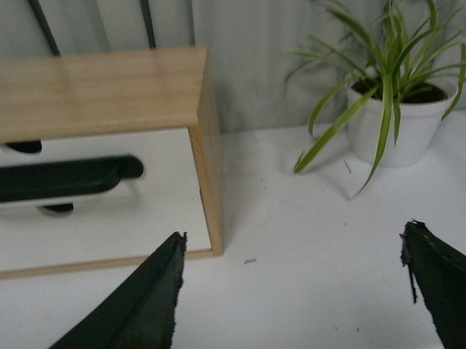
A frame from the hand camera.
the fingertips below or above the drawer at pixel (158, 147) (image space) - below
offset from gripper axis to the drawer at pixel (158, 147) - 10.5 cm left, 7.8 cm down
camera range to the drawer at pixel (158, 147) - 32.1 cm
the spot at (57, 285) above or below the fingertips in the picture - below
